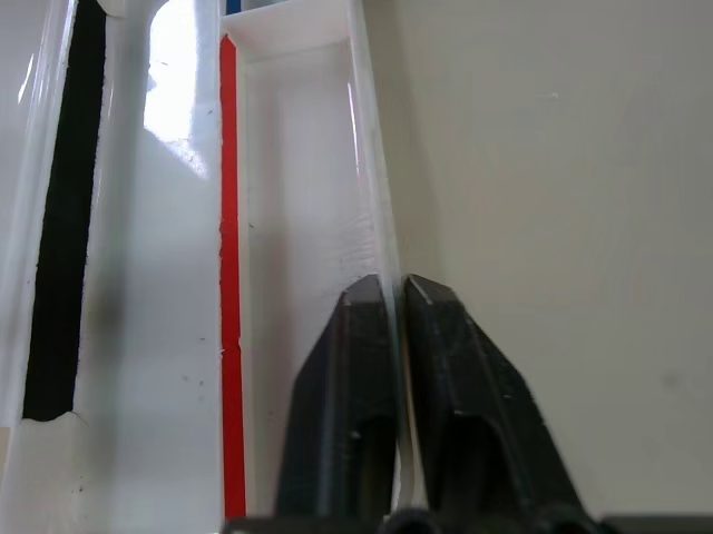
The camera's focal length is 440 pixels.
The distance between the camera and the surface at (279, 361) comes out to 10.2 cm.
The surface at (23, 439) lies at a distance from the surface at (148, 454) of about 2.6 cm.
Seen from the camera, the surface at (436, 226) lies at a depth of 10.8 cm.
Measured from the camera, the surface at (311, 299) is 10.6 cm away.
